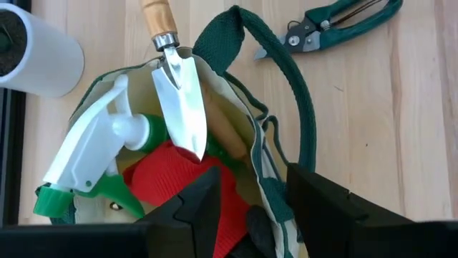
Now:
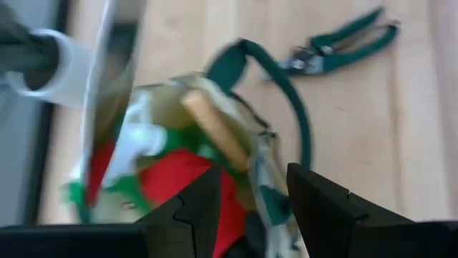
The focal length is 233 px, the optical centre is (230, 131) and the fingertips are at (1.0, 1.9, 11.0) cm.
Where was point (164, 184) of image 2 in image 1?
[155, 182]
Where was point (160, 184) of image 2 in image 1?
[151, 182]
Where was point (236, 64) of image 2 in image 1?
[229, 37]
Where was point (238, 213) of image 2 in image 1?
[242, 209]
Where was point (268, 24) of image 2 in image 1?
out of view
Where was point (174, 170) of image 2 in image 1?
[165, 166]
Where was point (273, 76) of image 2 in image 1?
[269, 52]
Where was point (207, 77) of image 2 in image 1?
[198, 53]
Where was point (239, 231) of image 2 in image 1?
[242, 229]
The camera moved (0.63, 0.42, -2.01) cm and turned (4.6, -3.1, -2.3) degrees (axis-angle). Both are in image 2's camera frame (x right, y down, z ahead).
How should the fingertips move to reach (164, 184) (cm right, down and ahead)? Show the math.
Same point in image 1: (155, 182)
Lens distortion: small
Without the rotation = (155, 182) rotated by (-4.6, 3.1, 2.3) degrees = (165, 198)
Shift in y = 198 - 184 = 14 px
Pixels from centre = 198 - 131 = 67 px
Depth = (focal length * move down - pixels from centre * move ahead) / shift = (233 * 0.42 - 67 * (-2.01)) / 14 = (97.86 - (-134.67)) / 14 = 232.53 / 14 = 16.6 cm
Right of the camera = (x - centre x) * depth / focal length = (164 - 230) * 16.6 / 233 = -4.7 cm
Down from the camera = (y - centre y) * depth / focal length = (184 - 131) * 16.6 / 233 = 3.8 cm
Offset = (right, down, depth) - fingertips = (-4.7, 3.8, 16.6) - (1.0, 1.9, 11.0) = (-5.7, 1.9, 5.6) cm
Between the fingers? no
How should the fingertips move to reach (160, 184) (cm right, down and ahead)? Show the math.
Same point in image 1: (151, 182)
Lens distortion: small
Without the rotation = (151, 182) rotated by (-4.6, 3.1, 2.3) degrees = (161, 198)
Shift in y = 198 - 184 = 14 px
Pixels from centre = 198 - 131 = 67 px
Depth = (focal length * move down - pixels from centre * move ahead) / shift = (233 * 0.42 - 67 * (-2.01)) / 14 = (97.86 - (-134.67)) / 14 = 232.53 / 14 = 16.6 cm
Right of the camera = (x - centre x) * depth / focal length = (160 - 230) * 16.6 / 233 = -5.0 cm
Down from the camera = (y - centre y) * depth / focal length = (184 - 131) * 16.6 / 233 = 3.8 cm
Offset = (right, down, depth) - fingertips = (-5.0, 3.8, 16.6) - (1.0, 1.9, 11.0) = (-6.0, 1.9, 5.6) cm
Between the fingers? no
